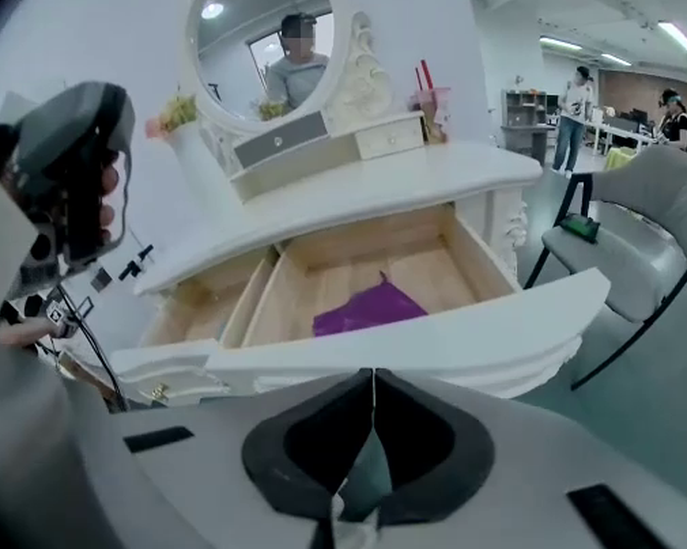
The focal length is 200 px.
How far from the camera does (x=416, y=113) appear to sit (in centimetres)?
40.8

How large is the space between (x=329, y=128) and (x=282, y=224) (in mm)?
298

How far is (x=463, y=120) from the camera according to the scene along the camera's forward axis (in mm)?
492

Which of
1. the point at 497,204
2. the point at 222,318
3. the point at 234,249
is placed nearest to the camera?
the point at 497,204

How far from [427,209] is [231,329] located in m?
0.380

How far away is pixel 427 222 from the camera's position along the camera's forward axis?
36.8 centimetres

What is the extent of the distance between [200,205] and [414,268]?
49.0cm

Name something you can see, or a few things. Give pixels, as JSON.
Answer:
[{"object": "purple cloth", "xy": [367, 310]}]

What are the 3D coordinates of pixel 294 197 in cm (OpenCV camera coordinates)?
(-11.0, -16.8, 43.7)

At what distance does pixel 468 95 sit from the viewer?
1.446 feet

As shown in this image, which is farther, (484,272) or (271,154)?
(271,154)

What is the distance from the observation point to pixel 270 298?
307 millimetres

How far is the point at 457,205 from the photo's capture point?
1.001 ft

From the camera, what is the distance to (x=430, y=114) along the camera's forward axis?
1.316 ft

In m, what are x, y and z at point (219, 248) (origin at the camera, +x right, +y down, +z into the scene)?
(-0.239, -0.049, 0.372)

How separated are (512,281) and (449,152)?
0.344 metres

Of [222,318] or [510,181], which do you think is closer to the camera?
[510,181]

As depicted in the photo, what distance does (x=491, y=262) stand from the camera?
0.661ft
